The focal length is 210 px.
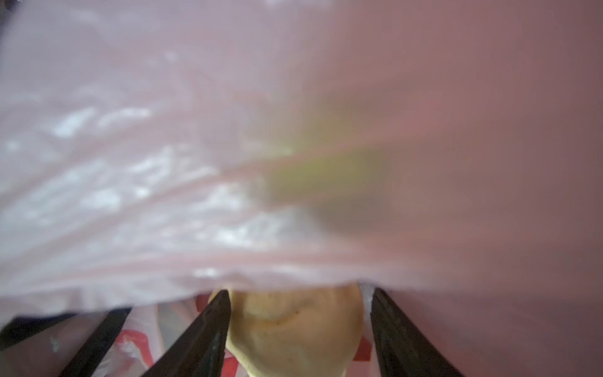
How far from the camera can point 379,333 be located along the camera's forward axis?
0.086 metres

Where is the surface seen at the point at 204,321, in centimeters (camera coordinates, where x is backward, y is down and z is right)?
(-7.4, 4.6, -3.3)

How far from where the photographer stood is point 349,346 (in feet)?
0.311

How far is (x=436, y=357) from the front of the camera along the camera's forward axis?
6.0 centimetres

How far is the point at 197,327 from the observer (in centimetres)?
7.2

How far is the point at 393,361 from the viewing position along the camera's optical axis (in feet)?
0.256

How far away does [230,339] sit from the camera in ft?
0.298

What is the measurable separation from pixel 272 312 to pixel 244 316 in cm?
1.2

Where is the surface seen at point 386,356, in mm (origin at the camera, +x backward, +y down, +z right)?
(-82, 63, 34)

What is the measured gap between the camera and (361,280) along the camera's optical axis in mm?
123

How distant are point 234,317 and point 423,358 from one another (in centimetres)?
7.3

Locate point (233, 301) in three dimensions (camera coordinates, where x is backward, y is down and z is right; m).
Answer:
(-0.098, 0.051, -0.030)

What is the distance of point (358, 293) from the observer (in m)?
0.100

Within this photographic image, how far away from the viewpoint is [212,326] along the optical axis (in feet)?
0.250

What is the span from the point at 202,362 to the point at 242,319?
0.023 meters
